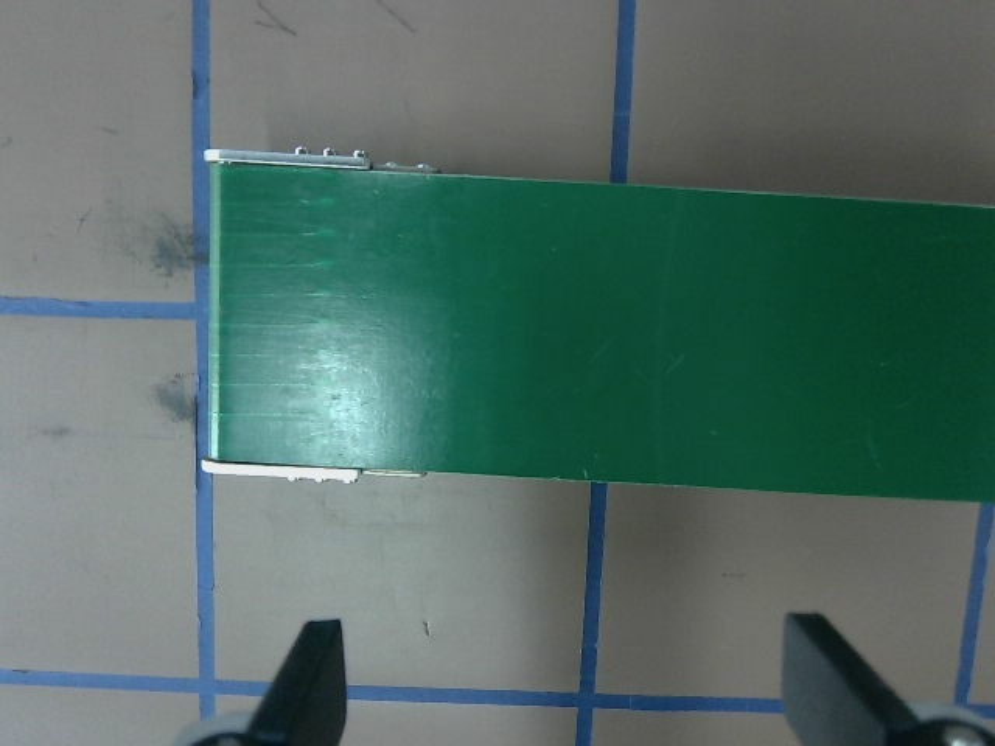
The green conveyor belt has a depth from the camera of 36 cm.
